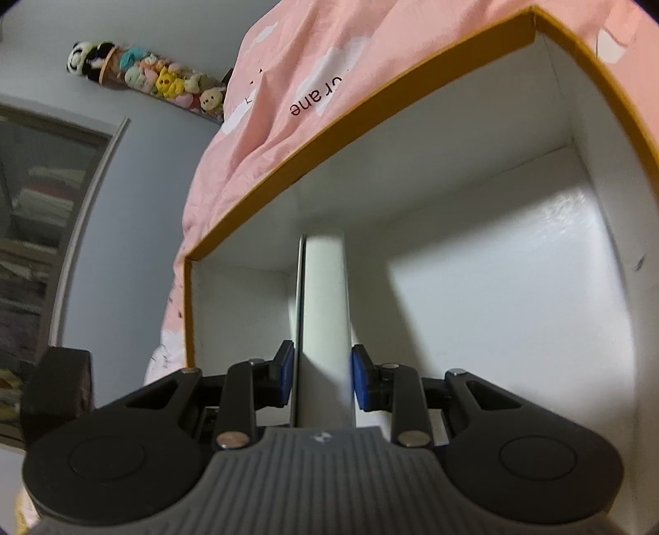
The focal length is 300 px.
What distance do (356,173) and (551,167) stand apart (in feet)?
0.437

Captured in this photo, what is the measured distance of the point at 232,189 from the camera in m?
0.454

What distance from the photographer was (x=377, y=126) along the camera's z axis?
0.488 ft

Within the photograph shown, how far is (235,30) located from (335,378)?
6.764ft

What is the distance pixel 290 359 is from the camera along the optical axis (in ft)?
0.397

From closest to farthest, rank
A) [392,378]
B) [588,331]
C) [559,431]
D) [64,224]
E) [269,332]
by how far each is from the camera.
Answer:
1. [559,431]
2. [392,378]
3. [588,331]
4. [269,332]
5. [64,224]

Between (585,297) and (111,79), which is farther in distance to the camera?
(111,79)

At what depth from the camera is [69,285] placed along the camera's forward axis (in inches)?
44.95

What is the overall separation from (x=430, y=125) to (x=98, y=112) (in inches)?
82.13

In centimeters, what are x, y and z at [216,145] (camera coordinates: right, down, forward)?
(-23.0, -28.3, 58.4)

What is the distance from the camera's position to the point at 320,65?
36.3 cm

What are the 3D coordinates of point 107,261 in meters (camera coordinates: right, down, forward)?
(-1.099, -0.091, 1.290)

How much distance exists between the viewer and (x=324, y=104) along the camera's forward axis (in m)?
0.379

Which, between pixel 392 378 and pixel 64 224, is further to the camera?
pixel 64 224

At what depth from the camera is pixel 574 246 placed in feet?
0.467

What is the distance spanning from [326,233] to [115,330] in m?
1.517

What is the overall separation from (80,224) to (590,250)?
179.9cm

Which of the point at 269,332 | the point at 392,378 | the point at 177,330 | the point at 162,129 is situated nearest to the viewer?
the point at 392,378

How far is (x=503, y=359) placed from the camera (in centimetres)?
17.4

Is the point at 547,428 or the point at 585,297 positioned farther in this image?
the point at 585,297

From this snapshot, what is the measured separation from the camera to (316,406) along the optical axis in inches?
4.56

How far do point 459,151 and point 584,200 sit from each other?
0.088 metres

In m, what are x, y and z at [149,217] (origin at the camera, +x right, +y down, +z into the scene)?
(-0.958, -0.341, 1.480)
